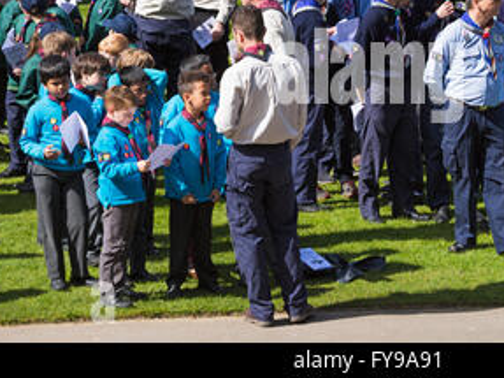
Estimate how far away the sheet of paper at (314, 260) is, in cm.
1898.4
